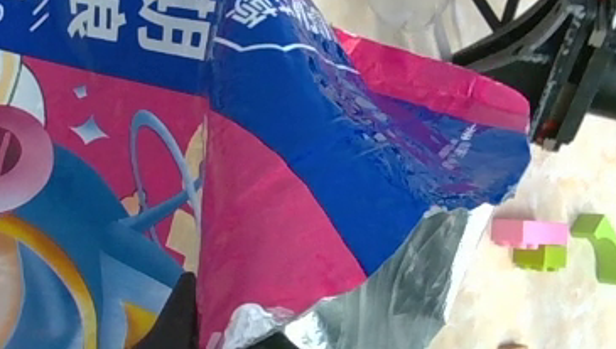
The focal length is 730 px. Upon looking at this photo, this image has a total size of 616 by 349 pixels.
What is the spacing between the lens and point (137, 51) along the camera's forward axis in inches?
6.34

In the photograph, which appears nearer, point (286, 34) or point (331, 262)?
point (331, 262)

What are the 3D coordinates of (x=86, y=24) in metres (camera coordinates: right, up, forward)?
(-0.051, 0.035, 0.164)

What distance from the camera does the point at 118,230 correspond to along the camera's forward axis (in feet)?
0.524

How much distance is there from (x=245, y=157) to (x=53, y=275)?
69 millimetres

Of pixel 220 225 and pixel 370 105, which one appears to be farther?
pixel 370 105

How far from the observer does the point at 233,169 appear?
11.7cm

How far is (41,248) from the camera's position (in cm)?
16.2

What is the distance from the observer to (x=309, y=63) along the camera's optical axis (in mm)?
131

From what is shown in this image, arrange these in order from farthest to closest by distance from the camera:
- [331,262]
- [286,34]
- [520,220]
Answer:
[520,220] > [286,34] > [331,262]

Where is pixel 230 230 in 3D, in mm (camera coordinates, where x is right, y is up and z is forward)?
(-12, -9, 111)

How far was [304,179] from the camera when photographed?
11.5cm

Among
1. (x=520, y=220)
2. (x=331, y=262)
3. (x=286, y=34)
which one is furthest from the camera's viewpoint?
(x=520, y=220)

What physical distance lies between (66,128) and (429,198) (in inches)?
3.49

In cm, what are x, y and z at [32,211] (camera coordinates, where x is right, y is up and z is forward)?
(-6.4, -0.9, 16.3)

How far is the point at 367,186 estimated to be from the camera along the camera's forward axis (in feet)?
0.382

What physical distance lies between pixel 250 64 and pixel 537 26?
1.206ft

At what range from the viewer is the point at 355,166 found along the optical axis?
118mm

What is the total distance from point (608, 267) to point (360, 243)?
0.713 metres

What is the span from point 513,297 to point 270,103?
60.0 cm

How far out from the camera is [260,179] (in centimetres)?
11.5

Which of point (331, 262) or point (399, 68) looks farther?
point (399, 68)
